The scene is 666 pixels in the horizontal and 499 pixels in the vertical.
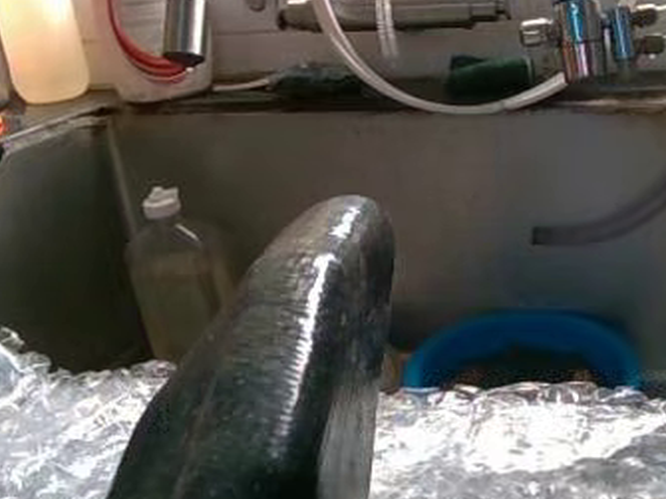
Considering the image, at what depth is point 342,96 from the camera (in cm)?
61.9

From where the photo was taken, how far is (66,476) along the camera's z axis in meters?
0.187

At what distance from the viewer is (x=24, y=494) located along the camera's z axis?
184mm

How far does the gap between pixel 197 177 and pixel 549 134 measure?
0.304 m

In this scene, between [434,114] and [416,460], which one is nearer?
[416,460]

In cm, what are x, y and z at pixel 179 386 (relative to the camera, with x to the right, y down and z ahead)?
(-1.2, 1.1, 6.4)

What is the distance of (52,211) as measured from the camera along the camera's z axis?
664 mm

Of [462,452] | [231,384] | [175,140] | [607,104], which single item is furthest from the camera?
[175,140]

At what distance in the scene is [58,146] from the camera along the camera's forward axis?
669 mm

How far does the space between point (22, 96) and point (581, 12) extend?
1.853ft

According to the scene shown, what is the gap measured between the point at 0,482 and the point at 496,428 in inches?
4.38

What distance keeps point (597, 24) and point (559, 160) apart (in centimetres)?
18.3

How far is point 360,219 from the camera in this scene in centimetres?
8.9

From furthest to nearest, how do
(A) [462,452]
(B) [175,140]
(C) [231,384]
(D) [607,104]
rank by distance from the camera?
(B) [175,140]
(D) [607,104]
(A) [462,452]
(C) [231,384]

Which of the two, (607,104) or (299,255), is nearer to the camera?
(299,255)

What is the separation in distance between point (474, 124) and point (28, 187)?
347 mm

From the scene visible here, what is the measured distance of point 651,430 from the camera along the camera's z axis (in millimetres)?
164

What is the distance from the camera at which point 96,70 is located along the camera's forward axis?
2.557 ft

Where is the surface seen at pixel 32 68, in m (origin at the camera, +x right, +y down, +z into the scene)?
(-0.273, -0.166, 0.749)

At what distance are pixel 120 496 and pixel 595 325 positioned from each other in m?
0.532

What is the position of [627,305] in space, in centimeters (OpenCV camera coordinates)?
(21.5, 4.1, 56.6)

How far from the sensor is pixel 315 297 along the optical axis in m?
0.071
